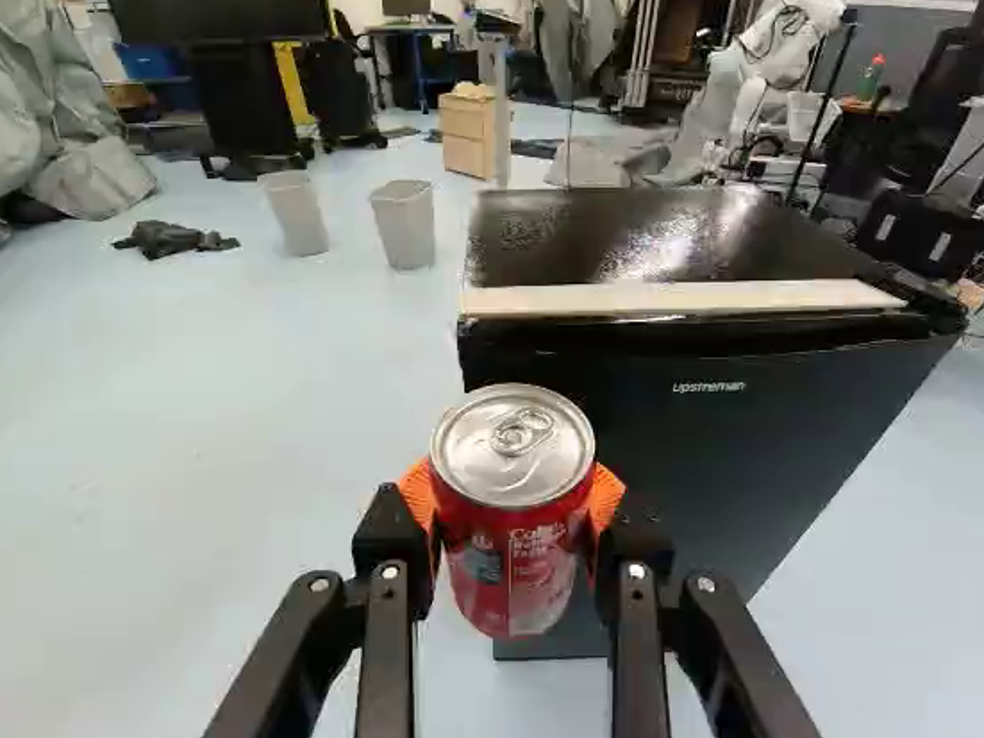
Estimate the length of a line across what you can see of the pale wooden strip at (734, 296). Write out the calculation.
Physical size ≈ 42.7 cm
Edge pixels: (461, 302), (891, 294)
Size in the image = √((891 − 461)² + (302 − 294)²) = 430 px
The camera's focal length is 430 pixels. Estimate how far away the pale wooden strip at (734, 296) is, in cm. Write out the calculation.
Distance = focal length × physical size ÷ size in the image = 430 × 42.7 ÷ 430 = 42.7 cm
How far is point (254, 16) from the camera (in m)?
2.93
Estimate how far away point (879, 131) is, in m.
2.24
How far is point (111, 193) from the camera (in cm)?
310.9
